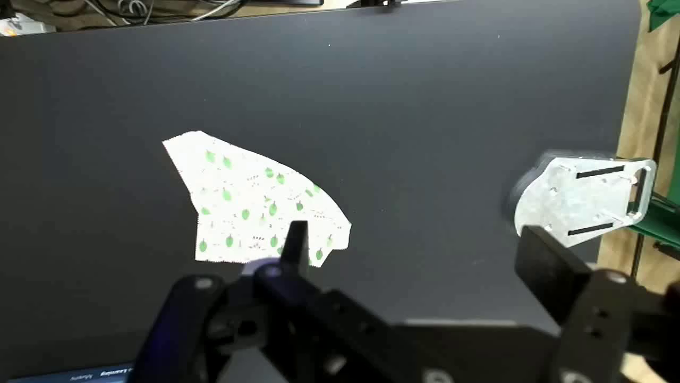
Find which of point (8, 262) and point (456, 319) lies farther from the camera.
point (456, 319)
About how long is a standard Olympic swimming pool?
An Olympic swimming pool is 50 metres long.
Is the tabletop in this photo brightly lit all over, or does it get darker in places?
Darker in places
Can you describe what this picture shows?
A black gripper is over a dark tabletop holding a white piece of fabric with green prints, with a silvery metal bracket on a green part at the right.
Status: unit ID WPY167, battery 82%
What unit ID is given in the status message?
WPY167
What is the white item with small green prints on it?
It looks like a piece of patterned cloth.
